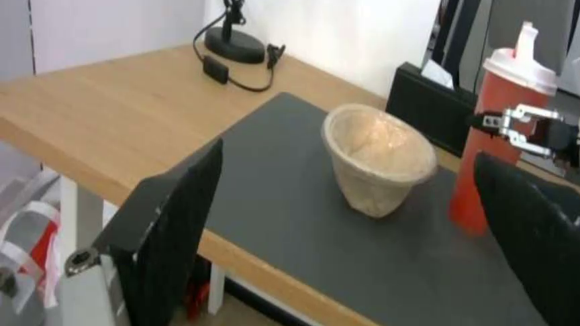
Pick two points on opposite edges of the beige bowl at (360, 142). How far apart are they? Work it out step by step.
True size ≈ 13.7 cm
Opposite edges: (332, 111), (407, 193)
Size in the image = sqrt((407 - 332)^2 + (193 - 111)^2) = 111 px
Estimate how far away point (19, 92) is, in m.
0.42
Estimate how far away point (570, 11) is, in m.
1.54
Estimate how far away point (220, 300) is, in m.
1.23
